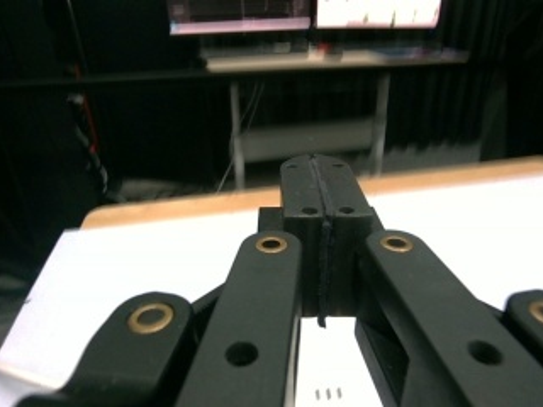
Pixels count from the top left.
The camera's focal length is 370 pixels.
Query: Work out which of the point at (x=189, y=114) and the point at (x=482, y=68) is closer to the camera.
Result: the point at (x=482, y=68)
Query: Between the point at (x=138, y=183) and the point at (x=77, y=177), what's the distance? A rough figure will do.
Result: 0.7 m
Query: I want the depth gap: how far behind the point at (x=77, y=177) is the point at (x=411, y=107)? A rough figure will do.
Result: 0.7 m
